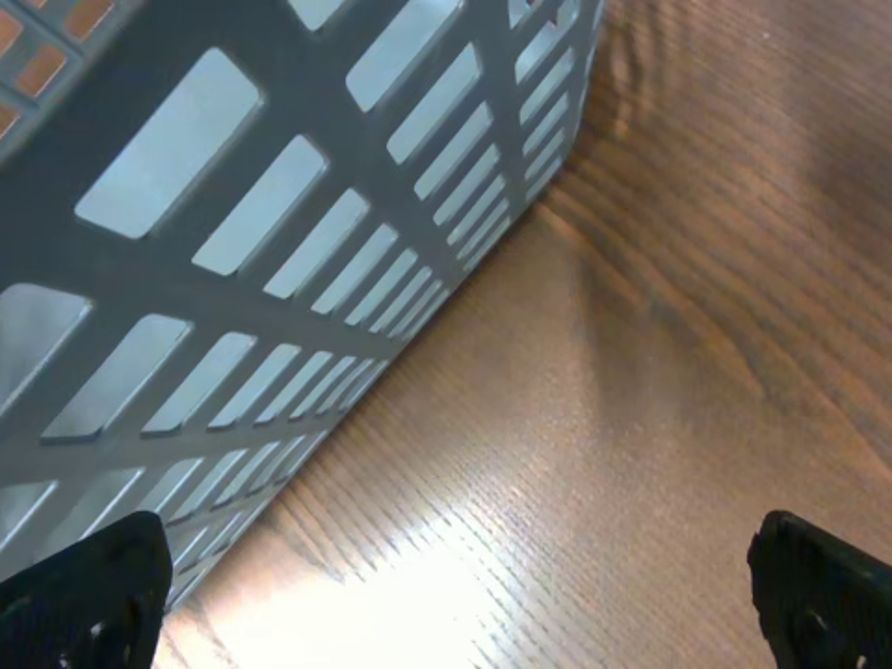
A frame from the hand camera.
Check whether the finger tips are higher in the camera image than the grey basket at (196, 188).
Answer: No.
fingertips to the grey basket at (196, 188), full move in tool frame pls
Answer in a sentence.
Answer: Head 33 mm left, 55 mm up and 9 mm forward.
